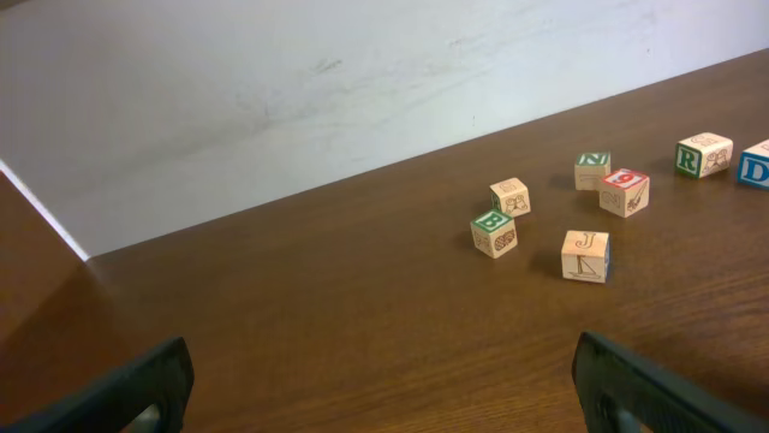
Input: Determine the left-right offset of the pale block located at (585, 244) from the fingertips. (in millimeters)
Output: 157 mm to the right
Input: After going 300 mm forward, am I still short of the pale block located at (585, 244)?
Output: no
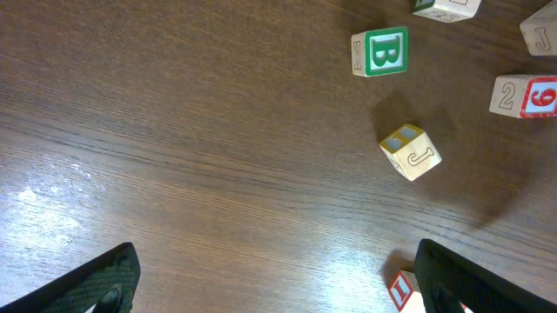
Input: Determine the left-right offset of the pale block located at (409, 149) from the fingertips. (in millimeters)
Output: 101 mm to the right
Input: After going 86 mm forward, am I still short of the pale block located at (409, 149)?
Output: yes
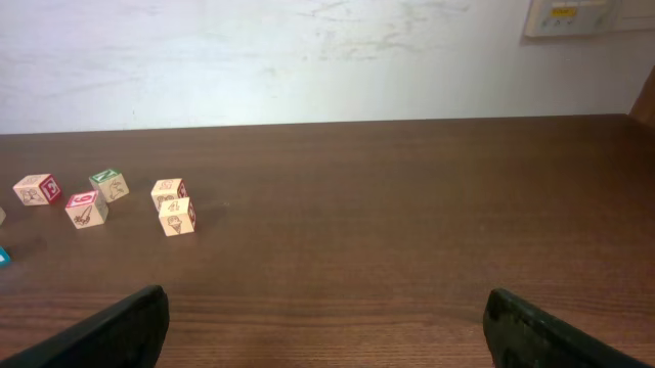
Input: Determine the left-right offset of the pale cube located at (176, 213) from the fingertips. (in millimeters)
Output: 162 mm to the left
Input: After going 110 mm forward, am I still short of the pale block located at (87, 209)?
Output: yes
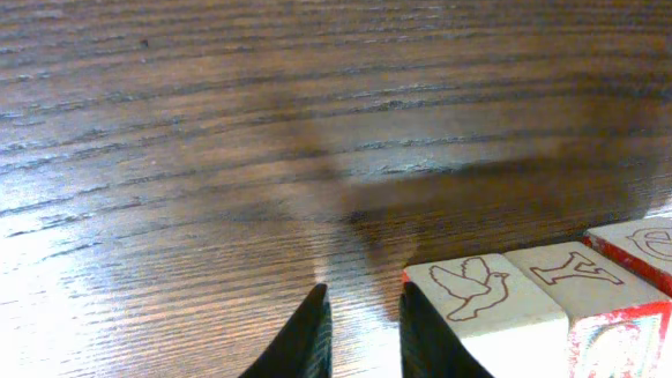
Input: Determine the left-right offset of the pale block located at (506, 319) from the fingertips. (in millimeters)
Output: 31 mm to the right
